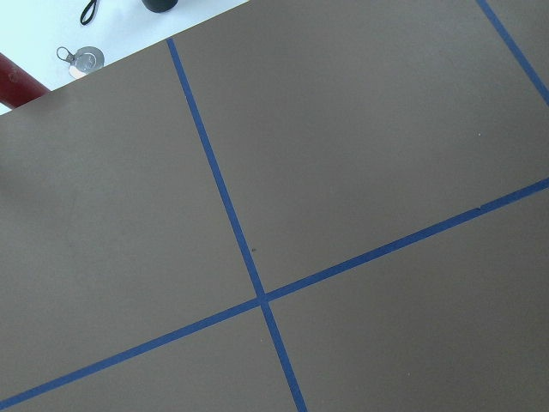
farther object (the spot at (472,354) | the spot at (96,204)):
The spot at (96,204)
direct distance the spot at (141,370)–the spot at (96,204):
8.8 inches
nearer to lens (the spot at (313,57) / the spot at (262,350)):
The spot at (262,350)
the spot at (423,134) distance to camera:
19.2 inches
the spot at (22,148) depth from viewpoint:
23.0 inches
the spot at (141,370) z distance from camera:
18.7 inches
